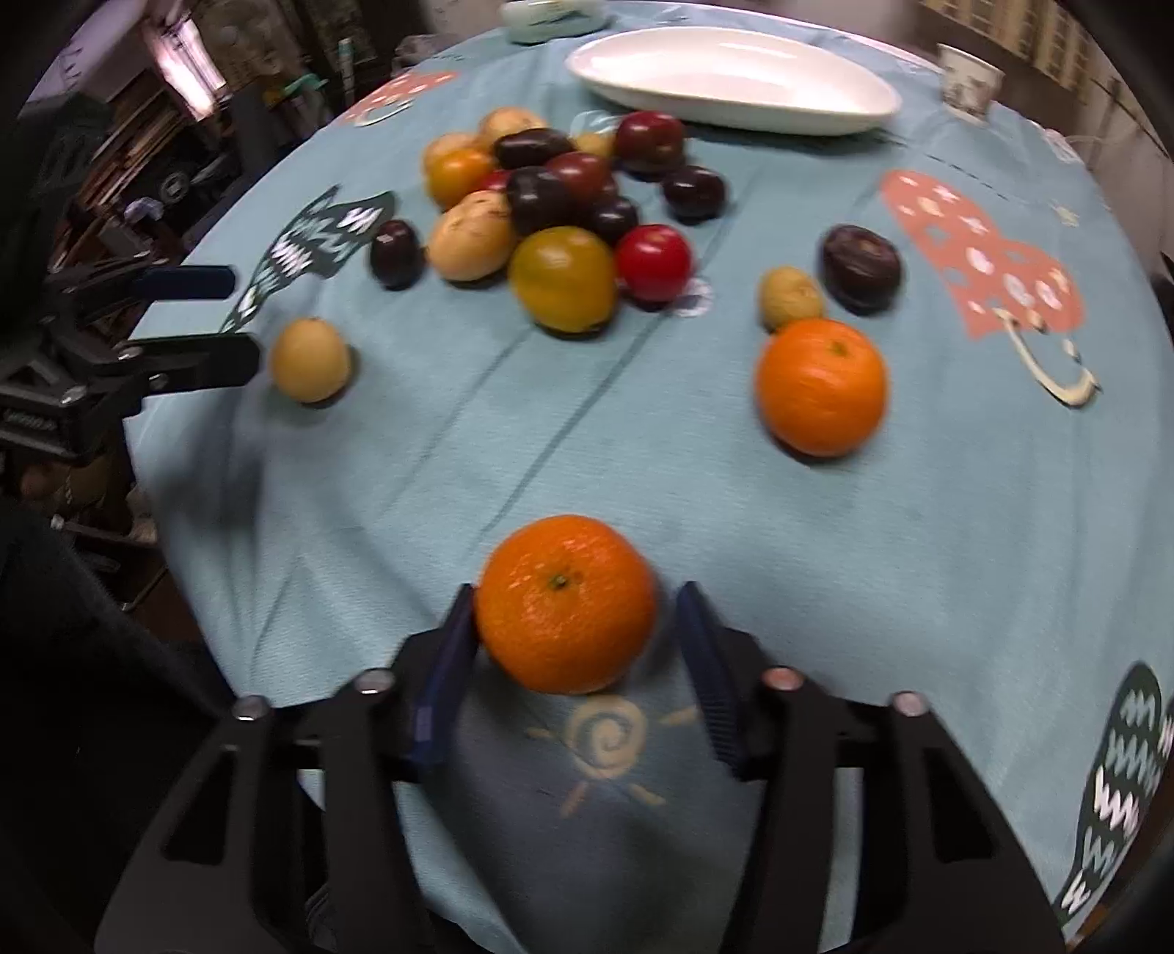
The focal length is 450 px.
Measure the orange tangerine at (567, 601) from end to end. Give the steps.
True size: about 4.2 cm
Opposite edges: (508, 675), (621, 536)
Size in the image = sqrt((621 - 508)^2 + (675 - 536)^2) = 179 px
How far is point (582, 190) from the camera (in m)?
0.16
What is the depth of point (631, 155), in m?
0.18
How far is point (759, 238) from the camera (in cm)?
16.6
